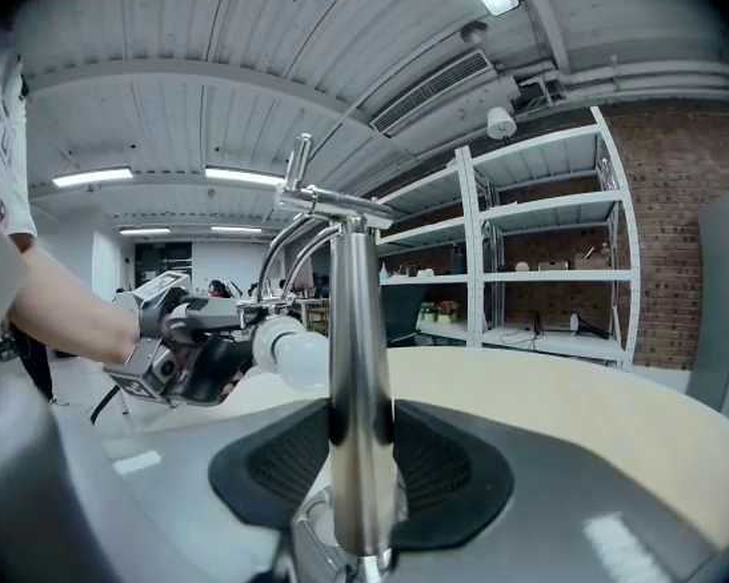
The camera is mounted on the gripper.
<question>Depth ordering question: the point at <373, 173> in front of the lamp post located at <359, 356> relative to the camera? Answer in JSON.</question>
<answer>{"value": false}</answer>
<question>Guess how far the point at <209, 225> is from the lens. Answer in m. A rough figure will do. Answer in JSON.</question>
<answer>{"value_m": 3.8}</answer>
<question>Estimate how far from the lens the point at <427, 332> is. Answer in m. A rough figure will do. Answer in JSON.</question>
<answer>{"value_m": 1.5}</answer>
<question>Check if the point at <479, 328> is closer to camera than the point at <480, 411>. Answer in JSON.</question>
<answer>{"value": false}</answer>
<question>Between the point at <473, 226> and the point at <237, 204>, which is nearer the lens? Answer in JSON.</question>
<answer>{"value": "point at <473, 226>"}</answer>
<question>Could you work out the distance between the point at <427, 332> and the lamp post located at <359, 356> (m)? A rough figure will do. Answer in JSON.</question>
<answer>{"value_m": 1.6}</answer>
<question>What's the 3D distance the point at <209, 225> to the point at <473, 226> (m)? A rough figure will do. Answer in JSON.</question>
<answer>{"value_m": 5.1}</answer>
